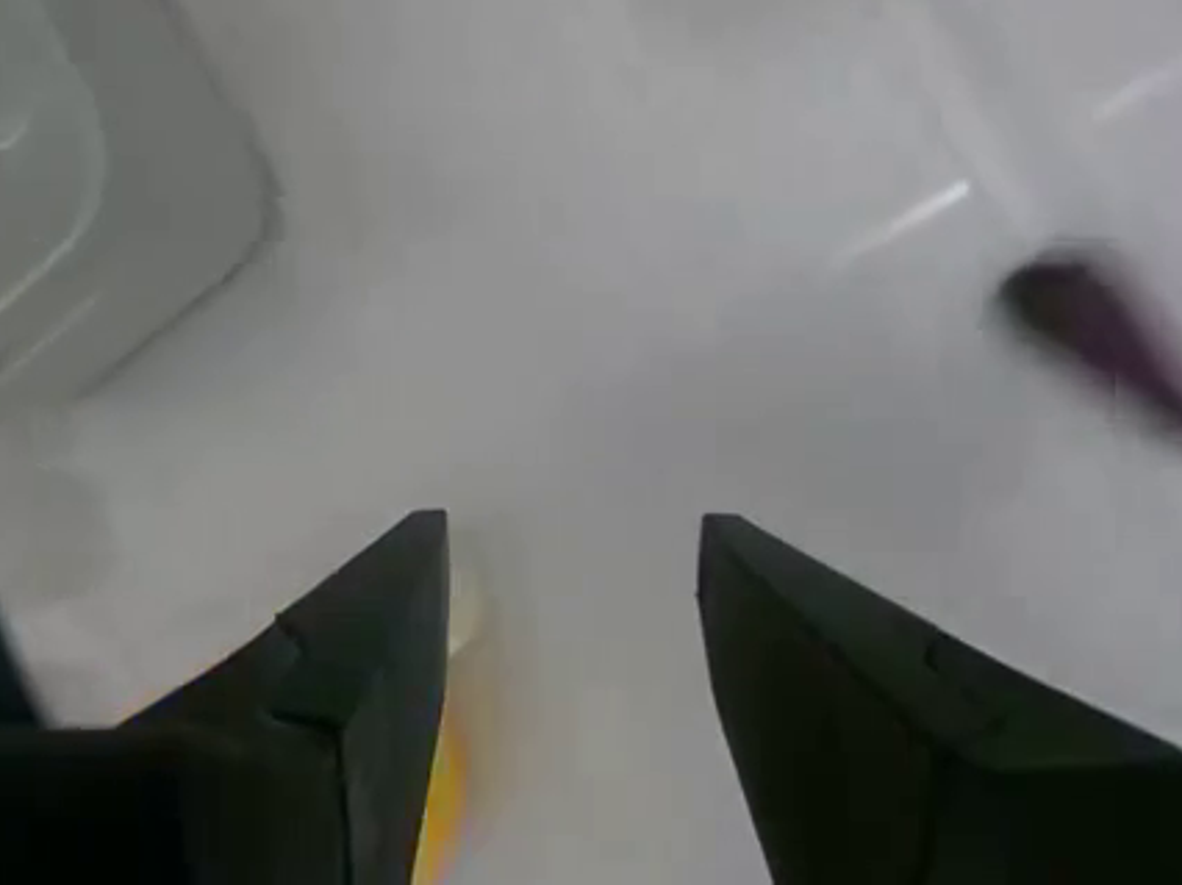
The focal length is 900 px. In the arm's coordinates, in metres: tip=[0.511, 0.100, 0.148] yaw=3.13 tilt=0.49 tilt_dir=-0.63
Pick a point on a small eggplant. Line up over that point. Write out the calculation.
Small eggplant: pixel (1119, 348)
Where the gripper would land: (751, 423)
Gap right in the picture ≈ 0.081 m
Gap up in the picture ≈ 0.021 m
Picture right, in the arm's axes = (cos(yaw), sin(yaw)) = (cos(3.13), sin(3.13)) = (-1.000, 0.012)
Picture up, in the arm's axes = (-sin(yaw), cos(yaw)) = (-0.012, -1.000)
Move = gap right × picture right + gap up × picture up = 0.081 × (-1.000, 0.012) + 0.021 × (-0.012, -1.000) = (-0.081, -0.020) m
New position = tip + move = (0.511, 0.100) + (-0.081, -0.020) = (0.430, 0.080) m
Length of the move = √((-0.081)² + (-0.020)²) = 0.083 m
Already lined up (within 0.02 m)? 0.083 ≥ 0.02, so no
